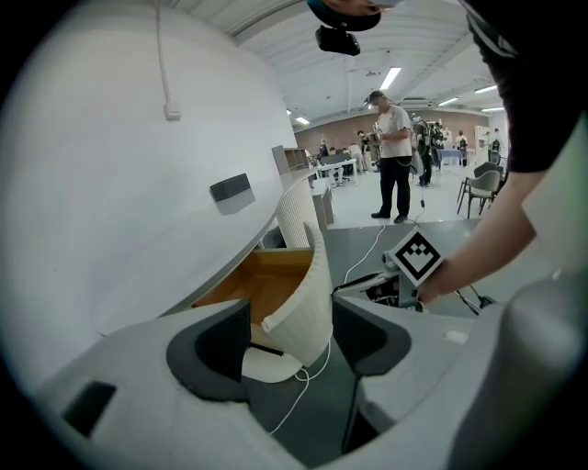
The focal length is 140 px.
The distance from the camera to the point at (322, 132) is 477cm.
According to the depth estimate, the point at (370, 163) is 478cm from the camera.
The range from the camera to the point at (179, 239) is 30cm.
